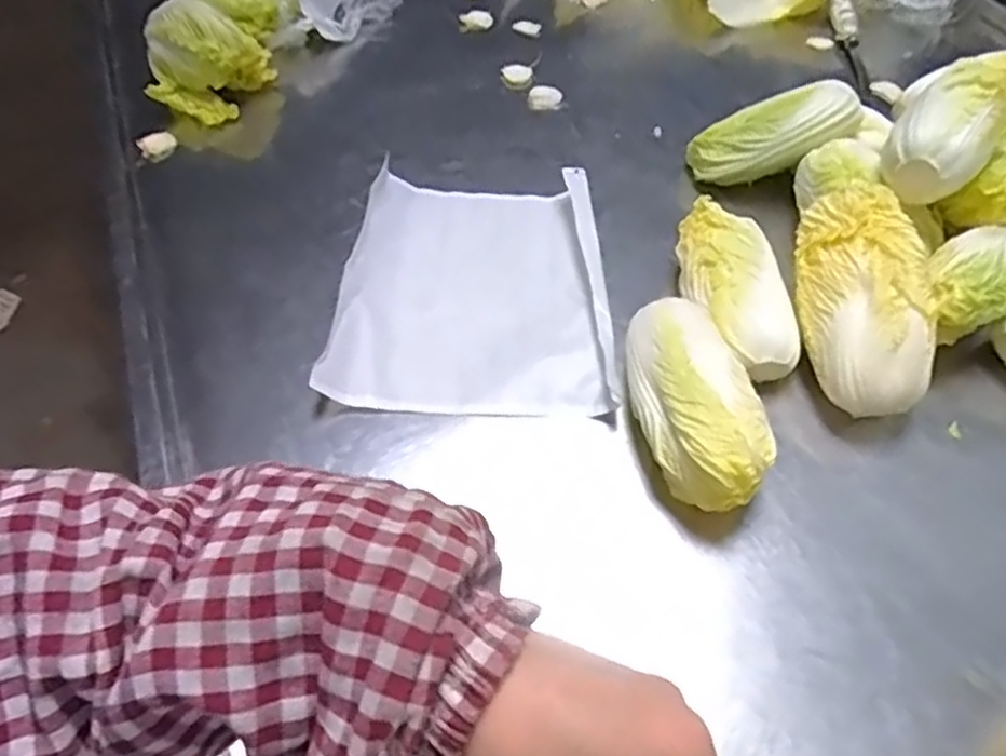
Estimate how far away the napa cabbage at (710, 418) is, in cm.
58.1
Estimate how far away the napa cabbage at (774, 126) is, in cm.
76.2
